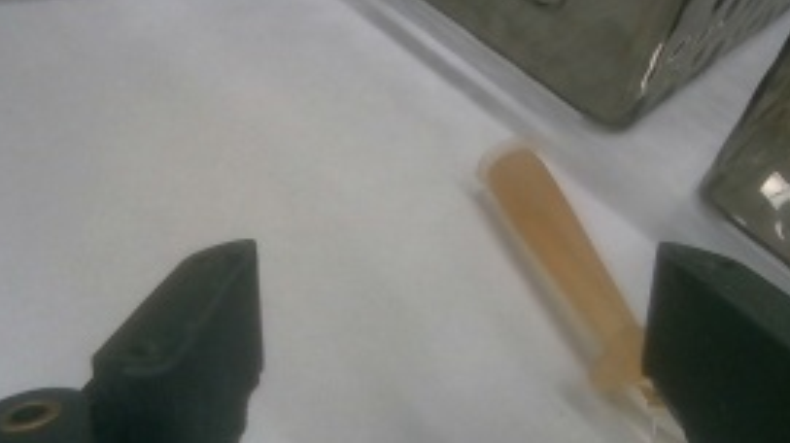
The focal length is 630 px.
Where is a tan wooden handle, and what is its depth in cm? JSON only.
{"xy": [532, 202], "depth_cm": 18.8}
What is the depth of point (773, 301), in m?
0.080
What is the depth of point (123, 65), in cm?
23.5
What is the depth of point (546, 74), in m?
0.225
